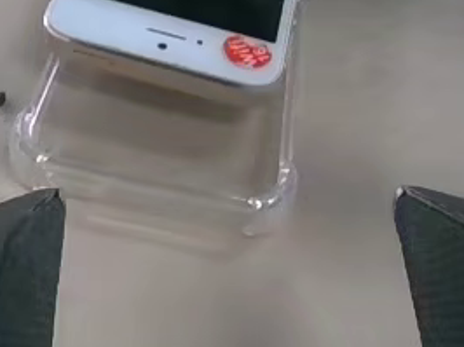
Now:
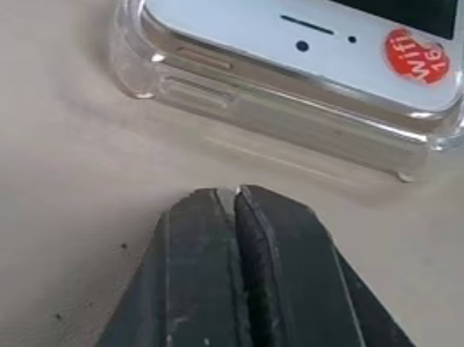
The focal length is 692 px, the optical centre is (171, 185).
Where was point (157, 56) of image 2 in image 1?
moved
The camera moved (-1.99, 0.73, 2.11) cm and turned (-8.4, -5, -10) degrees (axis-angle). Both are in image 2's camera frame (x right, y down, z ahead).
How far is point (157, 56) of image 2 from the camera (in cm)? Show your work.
In image 1: it moved, so can't triangulate
Depth by eye ≈ 10.4 cm
